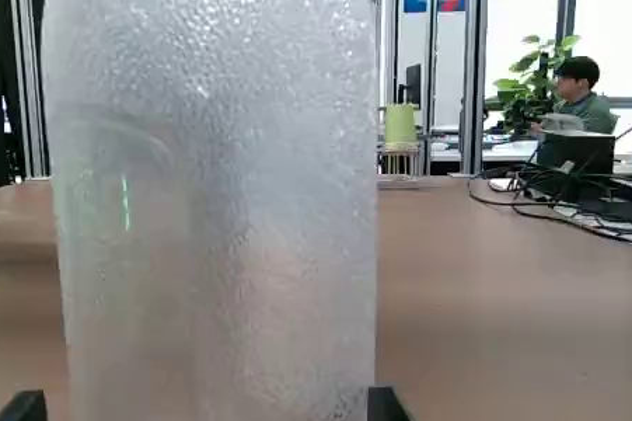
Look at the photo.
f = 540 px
The bottle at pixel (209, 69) lies at roughly 0.111 metres from the camera.
